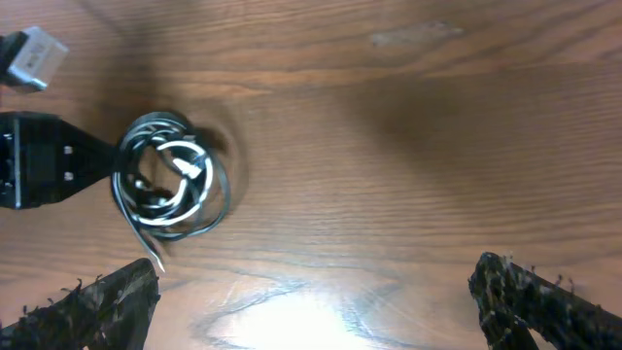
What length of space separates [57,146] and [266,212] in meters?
0.17

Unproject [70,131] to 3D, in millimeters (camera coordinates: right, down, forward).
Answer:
(-185, -33, 244)

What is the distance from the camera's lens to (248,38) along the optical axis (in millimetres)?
326

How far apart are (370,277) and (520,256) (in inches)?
4.72

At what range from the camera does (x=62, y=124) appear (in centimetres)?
23.6

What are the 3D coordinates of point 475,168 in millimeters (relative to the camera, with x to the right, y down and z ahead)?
(142, -4, 266)

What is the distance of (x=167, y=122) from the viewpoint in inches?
11.71

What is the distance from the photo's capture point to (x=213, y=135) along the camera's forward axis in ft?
1.04

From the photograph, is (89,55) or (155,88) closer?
(155,88)

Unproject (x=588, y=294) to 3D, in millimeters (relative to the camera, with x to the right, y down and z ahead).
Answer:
(213, 91, 237)

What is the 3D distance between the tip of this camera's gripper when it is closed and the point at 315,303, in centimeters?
19.5

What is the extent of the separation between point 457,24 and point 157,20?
314mm

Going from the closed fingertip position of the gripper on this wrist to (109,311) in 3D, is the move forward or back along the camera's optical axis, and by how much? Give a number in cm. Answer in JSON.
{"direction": "back", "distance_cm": 2.2}

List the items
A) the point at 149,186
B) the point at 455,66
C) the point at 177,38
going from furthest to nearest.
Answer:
the point at 177,38, the point at 149,186, the point at 455,66

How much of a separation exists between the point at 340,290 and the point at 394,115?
16.2 centimetres

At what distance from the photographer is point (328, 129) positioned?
295 millimetres

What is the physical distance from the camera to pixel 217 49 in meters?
0.33

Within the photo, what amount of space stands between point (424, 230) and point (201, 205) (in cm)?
20.5

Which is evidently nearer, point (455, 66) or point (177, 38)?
point (455, 66)

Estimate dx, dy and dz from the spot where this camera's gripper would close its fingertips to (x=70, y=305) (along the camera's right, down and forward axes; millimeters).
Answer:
(-50, -7, -29)

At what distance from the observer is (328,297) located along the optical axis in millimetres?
272

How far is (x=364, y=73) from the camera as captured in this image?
0.972ft

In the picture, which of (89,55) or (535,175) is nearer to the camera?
(535,175)

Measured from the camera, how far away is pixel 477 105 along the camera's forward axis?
273mm

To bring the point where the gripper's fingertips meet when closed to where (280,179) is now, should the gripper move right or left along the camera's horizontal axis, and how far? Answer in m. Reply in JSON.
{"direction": "left", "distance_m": 0.026}

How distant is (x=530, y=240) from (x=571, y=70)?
148 millimetres

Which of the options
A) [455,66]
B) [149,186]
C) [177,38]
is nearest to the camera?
[455,66]
